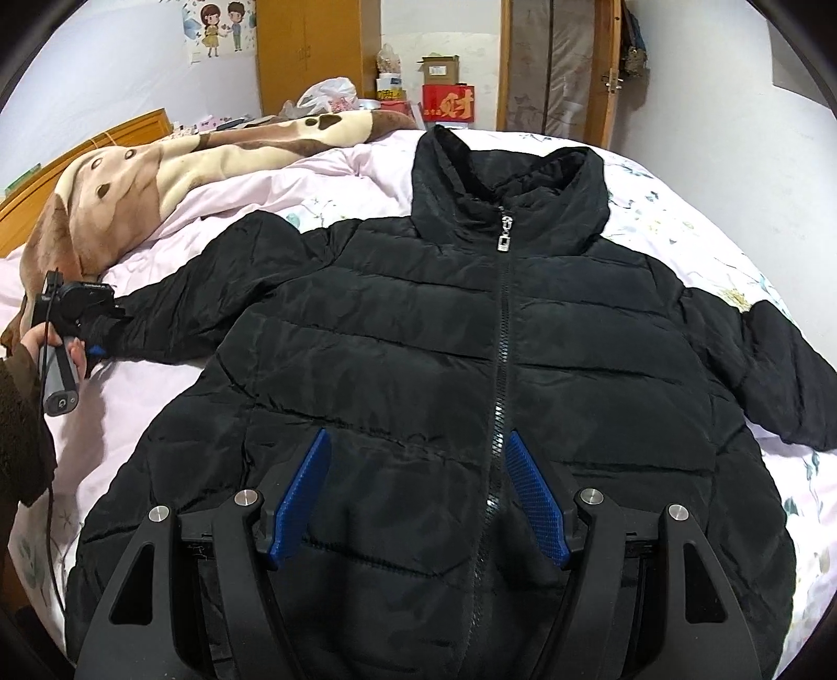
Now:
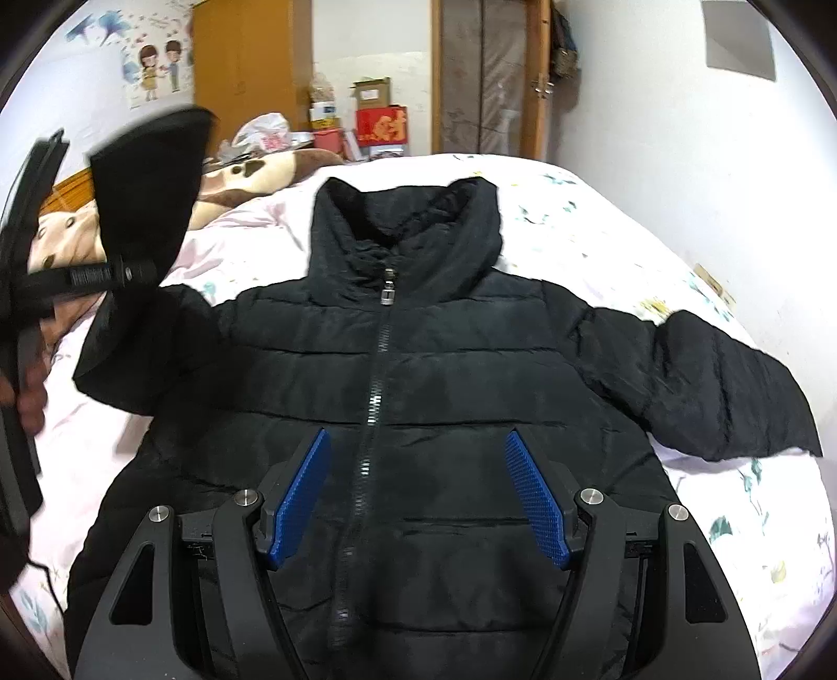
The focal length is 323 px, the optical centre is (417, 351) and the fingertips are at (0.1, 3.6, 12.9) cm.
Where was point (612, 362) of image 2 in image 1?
[716, 334]
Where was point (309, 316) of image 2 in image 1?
[421, 249]
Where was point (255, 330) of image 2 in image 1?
[356, 255]
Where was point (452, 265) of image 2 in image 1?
[567, 223]
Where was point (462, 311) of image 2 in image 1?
[578, 267]
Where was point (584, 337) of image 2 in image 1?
[687, 309]
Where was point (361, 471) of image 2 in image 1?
[495, 410]
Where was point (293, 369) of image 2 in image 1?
[406, 296]
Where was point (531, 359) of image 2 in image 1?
[646, 320]
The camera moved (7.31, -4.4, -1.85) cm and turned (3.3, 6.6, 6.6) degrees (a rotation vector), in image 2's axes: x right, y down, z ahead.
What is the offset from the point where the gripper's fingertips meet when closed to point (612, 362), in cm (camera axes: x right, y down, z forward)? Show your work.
Same point in image 1: (716, 334)
Lens distortion: too large to triangulate
Depth ≈ 25.9 cm
Right of the camera ≈ 18.1 cm
Down from the camera ≈ 1.0 cm
From the fingertips = (right, down, depth) − fingertips = (18.1, 1.0, 25.9) − (0.1, 3.6, 12.9) = (18.0, -2.6, 13.0) cm
Between the fingers? no
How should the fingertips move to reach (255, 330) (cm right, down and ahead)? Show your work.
Same point in image 1: (356, 255)
Lens distortion: too large to triangulate
Depth ≈ 32.0 cm
Right of the camera ≈ -17.7 cm
Down from the camera ≈ -2.3 cm
From the fingertips = (right, down, depth) − fingertips = (-17.7, -2.3, 32.0) − (0.1, 3.6, 12.9) = (-17.8, -5.9, 19.1) cm
Between the fingers? no
